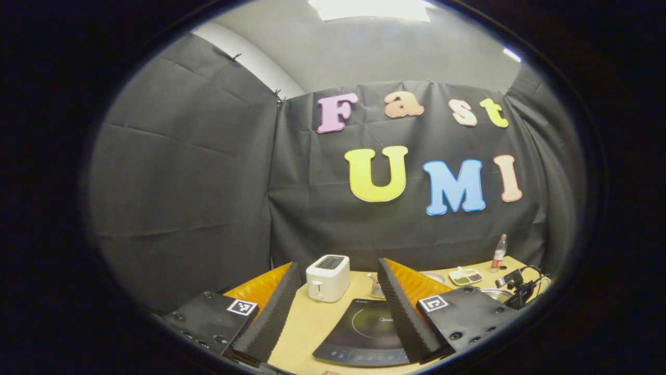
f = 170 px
[INFO] depth to the spot at pixel (x=311, y=110): 1.101 metres
[INFO] closer one (the spot at pixel (x=299, y=203), the spot at pixel (x=228, y=286)): the spot at pixel (x=228, y=286)
[INFO] d(the spot at pixel (x=299, y=203), the spot at pixel (x=297, y=240)): 0.263 metres
